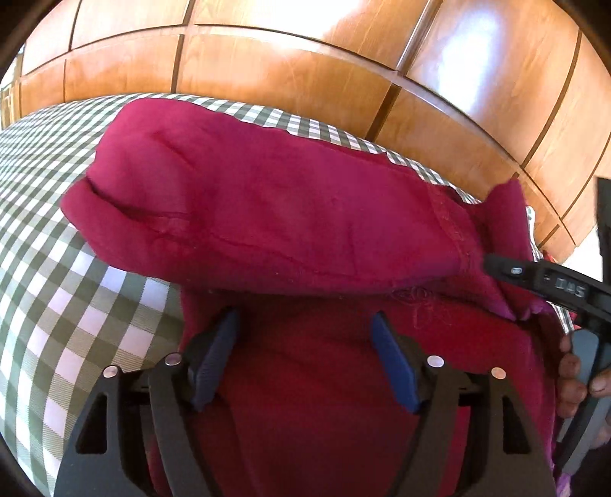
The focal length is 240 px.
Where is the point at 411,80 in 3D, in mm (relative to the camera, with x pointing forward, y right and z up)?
(297, 186, 304)

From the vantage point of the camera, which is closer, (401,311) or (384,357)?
(384,357)

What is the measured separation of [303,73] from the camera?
1.015ft

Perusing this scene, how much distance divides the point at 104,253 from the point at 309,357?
0.11 metres

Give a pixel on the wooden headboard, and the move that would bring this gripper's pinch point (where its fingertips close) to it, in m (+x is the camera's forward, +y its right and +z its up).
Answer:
(305, 69), offset (0.173, 0.001, 0.345)

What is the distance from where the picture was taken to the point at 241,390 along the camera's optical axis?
0.289ft

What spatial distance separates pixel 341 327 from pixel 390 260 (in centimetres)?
4.6

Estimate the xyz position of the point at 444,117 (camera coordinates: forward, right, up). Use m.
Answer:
(0.335, 0.265, 0.263)

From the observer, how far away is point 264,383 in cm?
9.3

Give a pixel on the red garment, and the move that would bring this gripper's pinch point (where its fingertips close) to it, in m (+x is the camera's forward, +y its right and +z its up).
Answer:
(267, 214), offset (-0.023, -0.018, 0.054)

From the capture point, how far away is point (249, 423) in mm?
79

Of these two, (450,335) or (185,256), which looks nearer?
(185,256)

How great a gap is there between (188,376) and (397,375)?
78mm

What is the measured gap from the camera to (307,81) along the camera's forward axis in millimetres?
320

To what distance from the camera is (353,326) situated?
12.3 cm

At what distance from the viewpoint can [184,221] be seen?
0.09m

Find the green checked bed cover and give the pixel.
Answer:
(57, 298)

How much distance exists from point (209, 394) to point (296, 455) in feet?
0.15

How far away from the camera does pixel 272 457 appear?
71mm
